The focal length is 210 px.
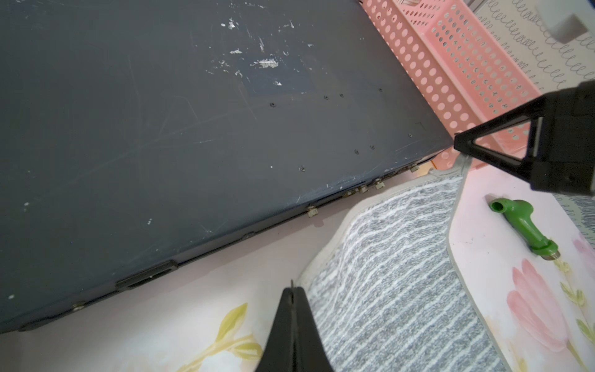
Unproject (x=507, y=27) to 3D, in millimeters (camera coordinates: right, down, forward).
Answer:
(479, -322, 467)

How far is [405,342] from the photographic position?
177 millimetres

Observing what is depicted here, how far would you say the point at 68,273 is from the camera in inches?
4.41

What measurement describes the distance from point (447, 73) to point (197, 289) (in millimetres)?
367

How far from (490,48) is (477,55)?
0.82 inches

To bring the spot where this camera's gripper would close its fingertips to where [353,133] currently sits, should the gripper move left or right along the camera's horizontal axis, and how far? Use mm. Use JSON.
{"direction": "right", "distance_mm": 64}

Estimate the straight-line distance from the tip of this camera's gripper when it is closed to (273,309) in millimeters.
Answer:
97

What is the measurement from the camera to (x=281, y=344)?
0.064 meters

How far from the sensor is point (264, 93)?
0.207 meters

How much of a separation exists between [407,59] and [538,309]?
0.367 m

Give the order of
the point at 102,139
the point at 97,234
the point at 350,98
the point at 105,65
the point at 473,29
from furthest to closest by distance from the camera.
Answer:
the point at 473,29 → the point at 350,98 → the point at 105,65 → the point at 102,139 → the point at 97,234

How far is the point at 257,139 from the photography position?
0.183 metres

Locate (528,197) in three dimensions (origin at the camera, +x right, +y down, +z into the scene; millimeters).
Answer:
(425, 26, 377)

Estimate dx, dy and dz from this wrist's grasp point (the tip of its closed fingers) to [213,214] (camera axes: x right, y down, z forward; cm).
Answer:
(-5.7, -2.8, 5.2)

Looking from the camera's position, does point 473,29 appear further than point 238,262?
Yes

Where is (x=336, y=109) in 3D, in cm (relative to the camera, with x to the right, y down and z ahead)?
(4.7, -7.5, 23.2)

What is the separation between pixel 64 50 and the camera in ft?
0.519

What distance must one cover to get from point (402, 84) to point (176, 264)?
1.094 feet

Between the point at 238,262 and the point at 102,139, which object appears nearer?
the point at 102,139

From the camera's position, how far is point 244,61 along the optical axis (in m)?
0.215

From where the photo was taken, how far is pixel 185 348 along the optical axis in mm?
149

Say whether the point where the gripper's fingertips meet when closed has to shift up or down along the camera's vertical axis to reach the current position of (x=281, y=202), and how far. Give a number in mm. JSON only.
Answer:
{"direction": "up", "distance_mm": 34}

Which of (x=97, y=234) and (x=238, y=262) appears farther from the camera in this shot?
(x=238, y=262)

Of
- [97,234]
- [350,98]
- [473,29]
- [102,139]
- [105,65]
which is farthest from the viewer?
[473,29]

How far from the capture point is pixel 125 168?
141 mm

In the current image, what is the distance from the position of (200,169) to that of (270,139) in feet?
0.211

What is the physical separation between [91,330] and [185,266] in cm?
6.2
